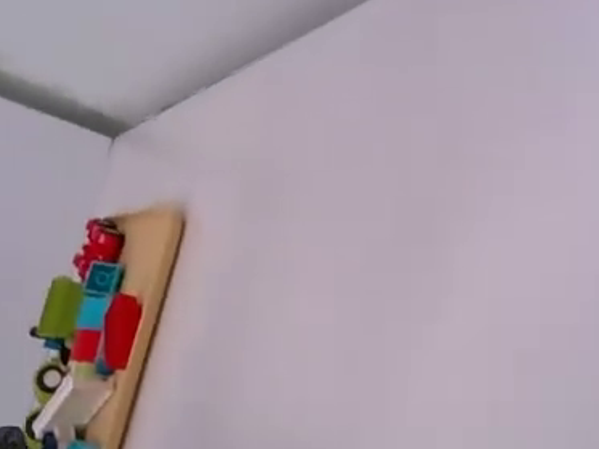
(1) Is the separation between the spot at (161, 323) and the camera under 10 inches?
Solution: No.
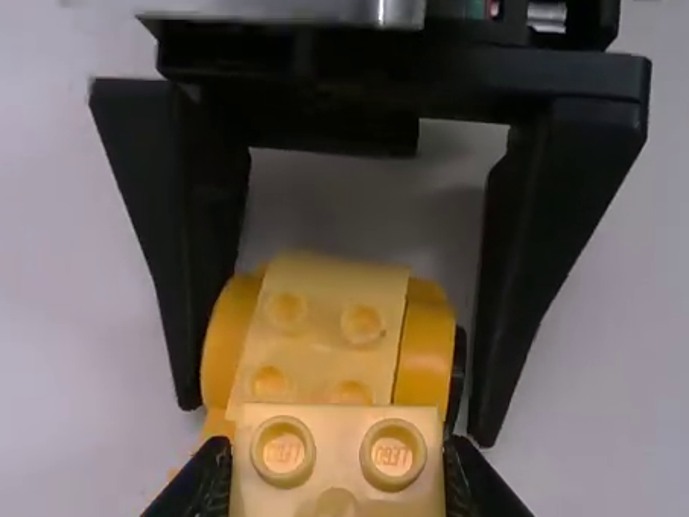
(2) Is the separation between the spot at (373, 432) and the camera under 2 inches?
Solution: No.
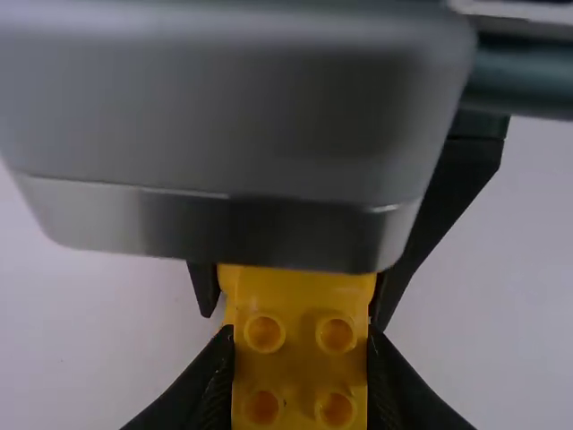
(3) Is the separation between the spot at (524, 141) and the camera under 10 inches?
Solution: Yes.
